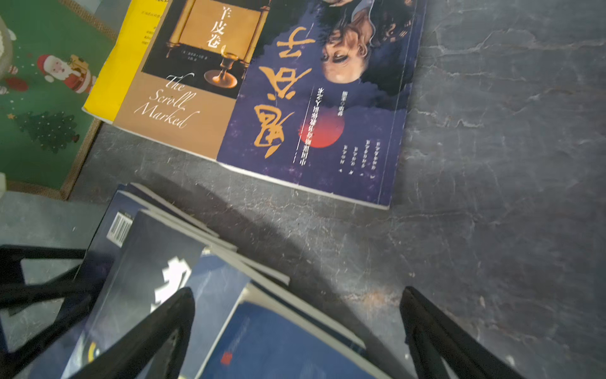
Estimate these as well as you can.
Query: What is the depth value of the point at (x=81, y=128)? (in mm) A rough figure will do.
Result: 319
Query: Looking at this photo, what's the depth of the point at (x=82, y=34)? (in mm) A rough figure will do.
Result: 297
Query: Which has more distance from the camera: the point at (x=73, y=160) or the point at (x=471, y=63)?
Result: point at (x=73, y=160)
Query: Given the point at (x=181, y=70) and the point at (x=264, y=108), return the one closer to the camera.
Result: point at (x=264, y=108)
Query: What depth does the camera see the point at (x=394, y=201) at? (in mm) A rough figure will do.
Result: 167
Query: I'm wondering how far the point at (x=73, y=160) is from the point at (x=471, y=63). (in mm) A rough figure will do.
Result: 504
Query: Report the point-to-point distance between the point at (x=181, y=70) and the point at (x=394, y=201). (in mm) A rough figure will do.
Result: 251
